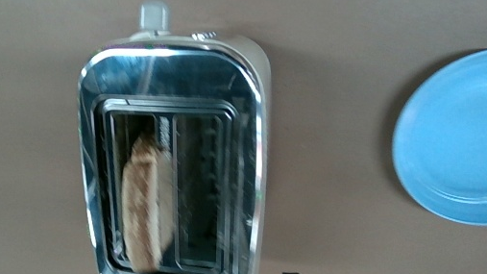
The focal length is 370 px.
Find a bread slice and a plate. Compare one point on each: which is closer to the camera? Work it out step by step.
Bread slice: at (148, 170), depth ≈ 27.8 cm
Plate: at (447, 139), depth ≈ 41.5 cm
Compare the depths: 27.8 < 41.5
Closer to the camera: bread slice
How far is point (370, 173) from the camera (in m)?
0.45
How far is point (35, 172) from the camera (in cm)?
55.0
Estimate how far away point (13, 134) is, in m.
0.54
